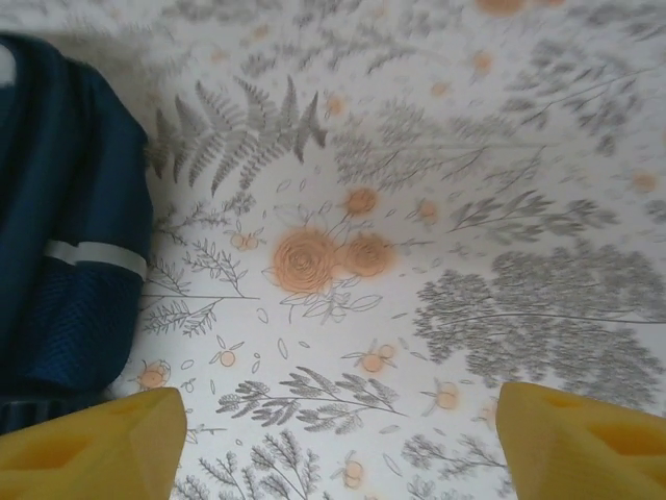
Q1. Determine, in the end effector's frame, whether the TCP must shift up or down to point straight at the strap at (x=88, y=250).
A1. It's down in the gripper's frame.

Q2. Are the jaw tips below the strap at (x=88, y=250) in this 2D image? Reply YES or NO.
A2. YES.

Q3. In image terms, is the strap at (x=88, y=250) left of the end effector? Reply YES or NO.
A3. YES

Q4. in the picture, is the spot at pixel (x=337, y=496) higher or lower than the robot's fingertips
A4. In the picture, the spot at pixel (x=337, y=496) appears lower than the robot's fingertips.

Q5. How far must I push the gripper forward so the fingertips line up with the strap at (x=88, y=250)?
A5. 12.8 cm in the pointing direction.

